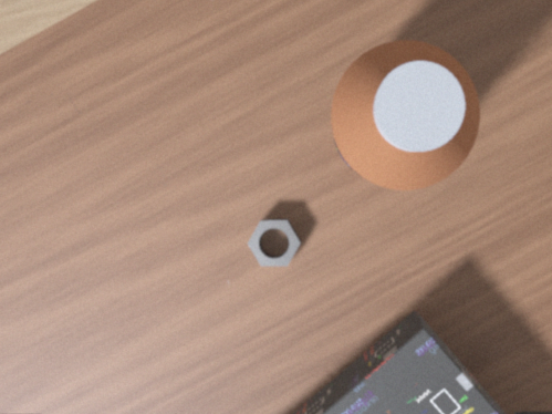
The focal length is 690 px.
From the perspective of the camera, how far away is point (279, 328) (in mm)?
405

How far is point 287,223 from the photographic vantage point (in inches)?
15.24

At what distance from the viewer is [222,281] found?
406 mm

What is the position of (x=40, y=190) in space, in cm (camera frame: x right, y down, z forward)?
(-13.5, -0.9, 41.2)

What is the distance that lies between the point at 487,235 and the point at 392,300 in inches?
2.62

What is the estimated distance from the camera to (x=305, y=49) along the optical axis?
39.3cm

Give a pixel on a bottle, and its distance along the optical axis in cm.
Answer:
(405, 115), 22.9 cm

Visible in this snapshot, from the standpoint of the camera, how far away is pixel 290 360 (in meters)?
0.406

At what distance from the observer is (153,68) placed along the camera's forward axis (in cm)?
40.2

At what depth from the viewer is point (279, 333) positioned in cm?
40.6

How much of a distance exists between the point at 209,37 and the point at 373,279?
0.166 m

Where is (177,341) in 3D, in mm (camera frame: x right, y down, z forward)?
(-57, 78, 411)

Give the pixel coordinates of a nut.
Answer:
(268, 257)

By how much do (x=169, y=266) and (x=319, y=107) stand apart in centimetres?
12.5

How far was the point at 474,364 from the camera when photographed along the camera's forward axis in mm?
397
